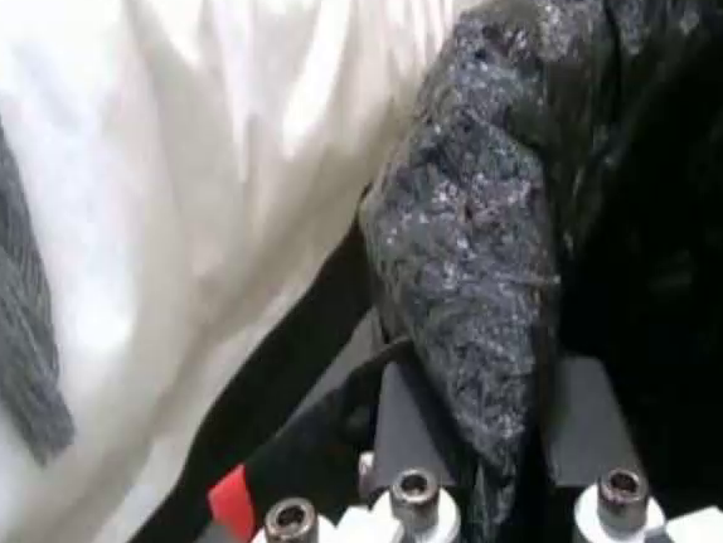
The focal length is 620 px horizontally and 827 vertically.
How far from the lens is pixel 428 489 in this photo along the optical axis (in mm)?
94

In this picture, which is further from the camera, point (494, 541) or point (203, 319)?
point (203, 319)

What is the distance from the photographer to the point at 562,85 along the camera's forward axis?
0.409 feet

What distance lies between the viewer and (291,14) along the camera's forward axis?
493 millimetres

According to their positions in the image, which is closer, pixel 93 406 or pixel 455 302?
pixel 455 302

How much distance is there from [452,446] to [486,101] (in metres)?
0.051

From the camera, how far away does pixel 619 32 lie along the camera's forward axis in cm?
14.1

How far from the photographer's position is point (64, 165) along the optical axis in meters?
0.327

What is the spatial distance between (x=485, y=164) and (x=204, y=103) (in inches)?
12.72

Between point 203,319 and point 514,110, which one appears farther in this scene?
point 203,319

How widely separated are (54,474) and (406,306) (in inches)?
9.83

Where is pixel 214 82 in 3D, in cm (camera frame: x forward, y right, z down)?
(42.0, -9.3, -9.0)

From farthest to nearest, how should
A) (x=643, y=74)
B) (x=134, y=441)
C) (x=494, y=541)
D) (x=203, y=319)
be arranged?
1. (x=203, y=319)
2. (x=134, y=441)
3. (x=643, y=74)
4. (x=494, y=541)

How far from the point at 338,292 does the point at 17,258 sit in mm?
357

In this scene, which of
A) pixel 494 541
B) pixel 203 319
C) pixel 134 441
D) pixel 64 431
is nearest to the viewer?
pixel 494 541

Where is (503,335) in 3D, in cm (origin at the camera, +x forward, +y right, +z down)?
(10.3, 2.4, 0.8)

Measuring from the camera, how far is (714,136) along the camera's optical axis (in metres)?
0.164

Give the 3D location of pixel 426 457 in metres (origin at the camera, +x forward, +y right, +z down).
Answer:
(0.103, 0.011, 0.024)

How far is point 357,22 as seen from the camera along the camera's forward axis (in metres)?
0.558

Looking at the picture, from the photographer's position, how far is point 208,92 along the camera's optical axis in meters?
0.414

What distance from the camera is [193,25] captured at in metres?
0.411

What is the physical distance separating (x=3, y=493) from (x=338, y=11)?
14.70 inches

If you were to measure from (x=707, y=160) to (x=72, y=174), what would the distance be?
29.0 cm
